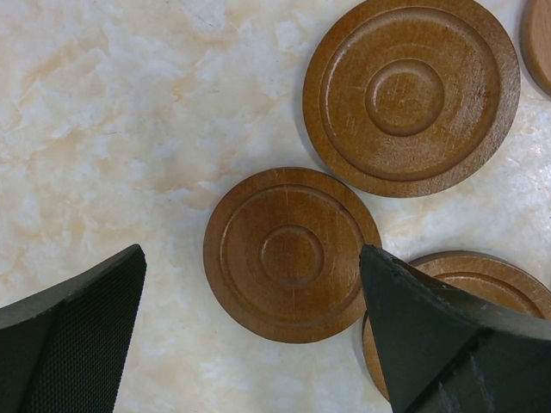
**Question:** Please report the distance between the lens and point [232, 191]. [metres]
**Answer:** Approx. 0.225 m.

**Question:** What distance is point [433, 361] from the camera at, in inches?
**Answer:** Approx. 3.6 in.

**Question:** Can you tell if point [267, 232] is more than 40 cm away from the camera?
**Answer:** No.

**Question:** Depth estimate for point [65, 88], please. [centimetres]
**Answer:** Approx. 24.4 cm.

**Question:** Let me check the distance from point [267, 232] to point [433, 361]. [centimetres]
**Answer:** Approx. 14.6 cm.

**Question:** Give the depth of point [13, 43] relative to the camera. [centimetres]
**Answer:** Approx. 24.5 cm.

